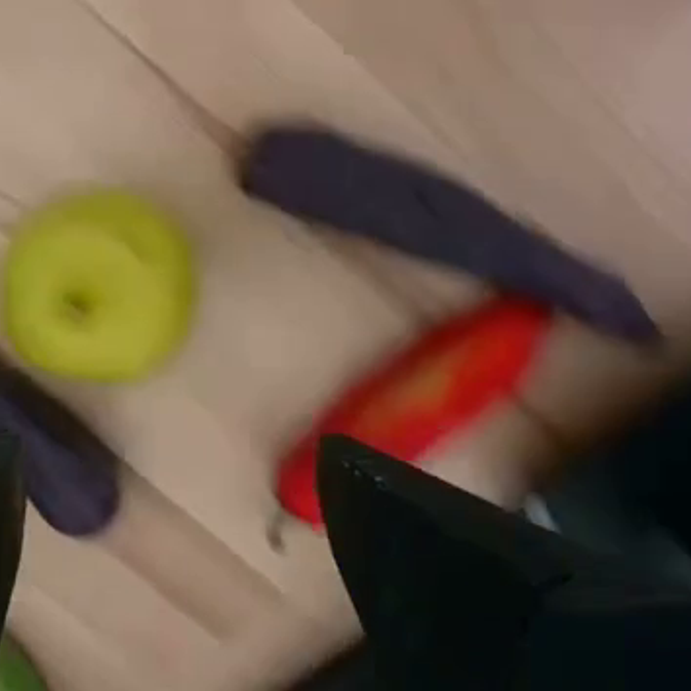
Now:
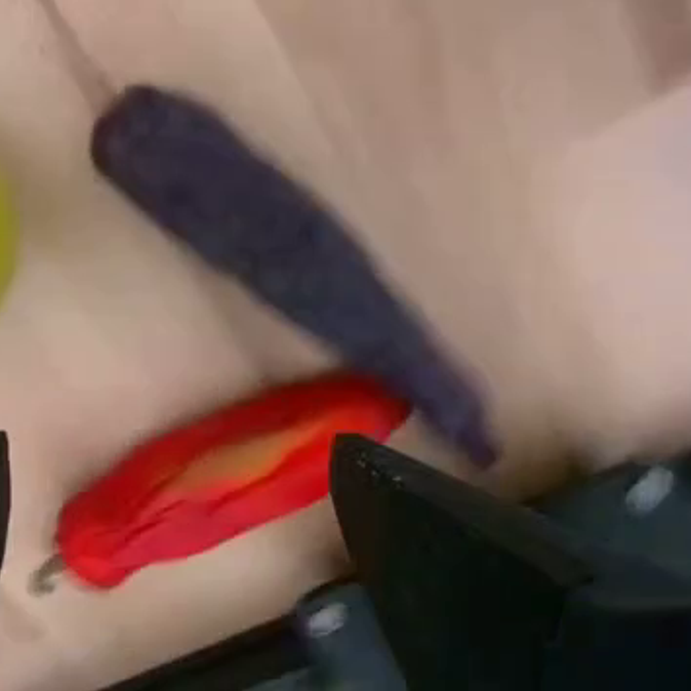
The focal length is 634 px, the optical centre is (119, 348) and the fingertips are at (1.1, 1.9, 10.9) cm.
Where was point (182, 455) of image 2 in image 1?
[361, 402]
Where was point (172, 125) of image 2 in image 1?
[296, 142]
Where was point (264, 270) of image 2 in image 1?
[397, 231]
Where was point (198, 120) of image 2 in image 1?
[318, 138]
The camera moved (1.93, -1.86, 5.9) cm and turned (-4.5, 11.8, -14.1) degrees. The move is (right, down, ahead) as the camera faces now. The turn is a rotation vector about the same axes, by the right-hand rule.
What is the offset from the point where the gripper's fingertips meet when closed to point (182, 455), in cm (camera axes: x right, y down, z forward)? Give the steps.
In image 1: (361, 402)
Lens distortion: small
Without the rotation = (361, 402) rotated by (4.5, -11.8, 14.1) degrees = (208, 389)
Disparity in y = 389 − 455 = -66 px
Pixels from centre = 389 − 348 = 41 px
Depth = (focal length × move down − pixels from centre × move ahead) ÷ disparity = (634 × (-1.86) − 41 × 5.9) ÷ (-66) = (-1179.24 − 241.9) ÷ (-66) = -1421.14 ÷ (-66) = 21.5 cm
Right of the camera = (x − centre x) × depth ÷ focal length = (182 − 119) × 21.5 ÷ 634 = 2.1 cm
Down from the camera = (y − centre y) × depth ÷ focal length = (455 − 348) × 21.5 ÷ 634 = 3.6 cm
Offset = (right, down, depth) − fingertips = (2.1, 3.6, 21.5) − (1.1, 1.9, 10.9) = (1.0, 1.7, 10.6) cm
Is that point where the fingertips would close? no
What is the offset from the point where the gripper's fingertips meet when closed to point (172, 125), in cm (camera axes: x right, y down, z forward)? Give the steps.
In image 1: (296, 142)
Lens distortion: small
Without the rotation = (296, 142) rotated by (4.5, -11.8, 14.1) degrees = (215, 129)
Disparity in x = 215 − 172 = 43 px
Pixels from centre = 215 − 119 = 96 px
Depth = (focal length × move right − pixels from centre × move ahead) ÷ disparity = (634 × 1.93 − 96 × 5.9) ÷ 43 = (1223.62 − 566.4) ÷ 43 = 657.22 ÷ 43 = 15.3 cm
Right of the camera = (x − centre x) × depth ÷ focal length = (172 − 119) × 15.3 ÷ 634 = 1.3 cm
Down from the camera = (y − centre y) × depth ÷ focal length = (125 − 348) × 15.3 ÷ 634 = -5.4 cm
Offset = (right, down, depth) − fingertips = (1.3, -5.4, 15.3) − (1.1, 1.9, 10.9) = (0.2, -7.3, 4.4) cm
Is that point where the fingertips would close? no
